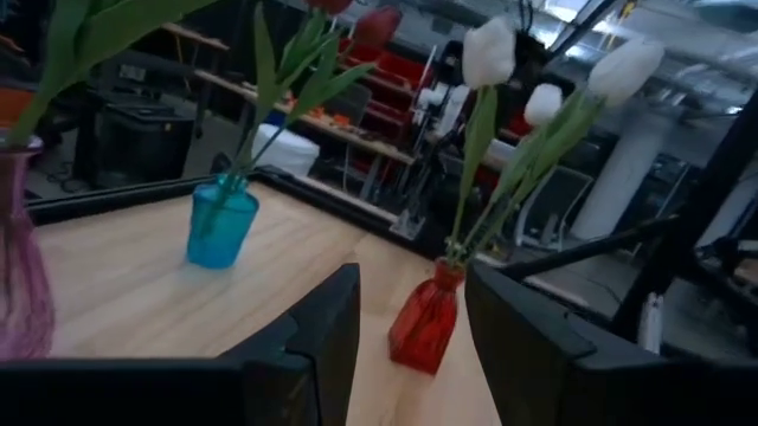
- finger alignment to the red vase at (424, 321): right 32 millimetres; down 172 millimetres
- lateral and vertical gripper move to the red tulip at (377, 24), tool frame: left 16 millimetres; up 105 millimetres
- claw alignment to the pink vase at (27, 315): left 225 millimetres; down 80 millimetres
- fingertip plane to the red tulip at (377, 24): 316 millimetres
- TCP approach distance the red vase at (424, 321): 225 millimetres
